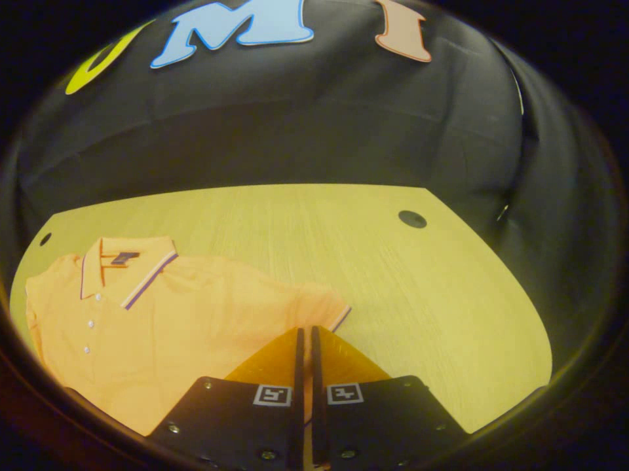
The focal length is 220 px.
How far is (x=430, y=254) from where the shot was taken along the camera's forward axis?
10.37 inches

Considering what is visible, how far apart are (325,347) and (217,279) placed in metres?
0.13

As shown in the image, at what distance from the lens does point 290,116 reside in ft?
1.12

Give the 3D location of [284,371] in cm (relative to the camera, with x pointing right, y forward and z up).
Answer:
(-1.4, 7.9, -7.4)

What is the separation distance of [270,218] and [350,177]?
23.5cm

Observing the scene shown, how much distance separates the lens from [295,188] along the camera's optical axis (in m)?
0.38

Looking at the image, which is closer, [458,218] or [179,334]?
[179,334]

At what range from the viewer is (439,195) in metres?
0.47

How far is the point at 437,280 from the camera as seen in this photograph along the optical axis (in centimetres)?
22.5

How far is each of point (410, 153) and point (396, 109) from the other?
0.401ft

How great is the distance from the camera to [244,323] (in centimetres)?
15.8

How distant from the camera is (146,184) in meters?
0.35

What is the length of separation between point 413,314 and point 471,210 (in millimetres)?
442

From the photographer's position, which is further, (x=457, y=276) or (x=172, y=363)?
(x=457, y=276)

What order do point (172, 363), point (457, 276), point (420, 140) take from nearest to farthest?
point (172, 363)
point (457, 276)
point (420, 140)

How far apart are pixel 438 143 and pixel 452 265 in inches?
13.85

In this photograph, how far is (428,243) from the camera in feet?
0.93

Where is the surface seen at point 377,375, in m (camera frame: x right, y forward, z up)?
(0.031, 0.076, -0.076)

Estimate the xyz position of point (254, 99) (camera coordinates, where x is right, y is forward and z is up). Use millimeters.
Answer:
(-109, 304, 293)

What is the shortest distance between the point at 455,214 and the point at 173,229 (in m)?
0.51

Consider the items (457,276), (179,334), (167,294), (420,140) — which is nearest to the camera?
(179,334)

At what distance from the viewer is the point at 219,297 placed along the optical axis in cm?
17.0

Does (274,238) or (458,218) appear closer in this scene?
(274,238)
